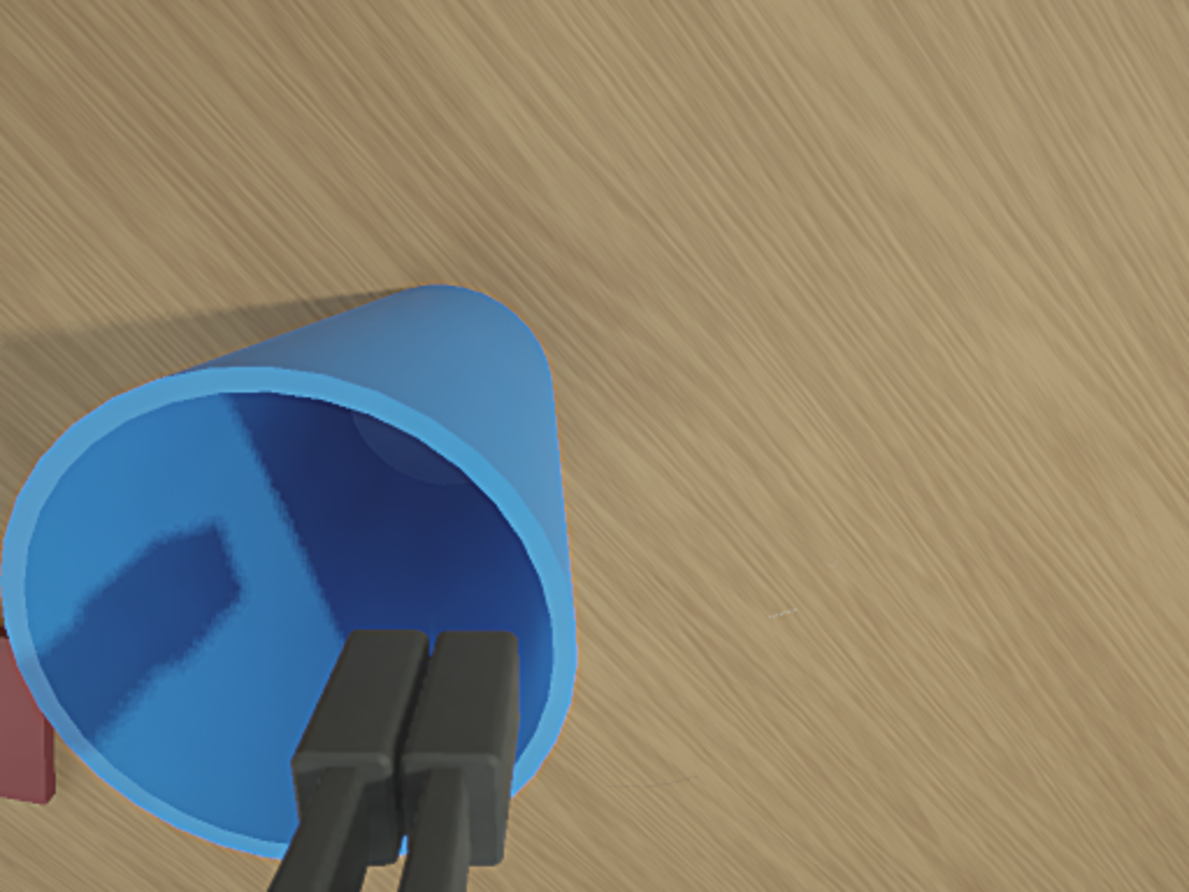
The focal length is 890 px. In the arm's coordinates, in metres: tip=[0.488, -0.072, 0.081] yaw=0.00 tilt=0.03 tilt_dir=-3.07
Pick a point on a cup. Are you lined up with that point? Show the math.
Cup: at (286, 547)
Spot straight below the gripper: (534, 377)
Offset right in the picture ≈ -0.045 m
Offset up in the picture ≈ -0.024 m
Picture right, in the arm's axes = (cos(yaw), sin(yaw)) = (cos(0.00), sin(0.00)) = (1.000, 0.000)
Picture up, in the arm's axes = (-sin(yaw), cos(yaw)) = (0.000, 1.000)
Move = offset right × picture right + offset up × picture up = -0.045 × (1.000, 0.000) + (-0.024) × (0.000, 1.000) = (-0.045, -0.024) m
Target = tip + move = (0.488, -0.072) + (-0.045, -0.024) = (0.443, -0.096) m
Length of the move = √((-0.045)² + (-0.024)²) = 0.051 m
Lined up (within 0.02 m)? 0.051 ≥ 0.02, so no
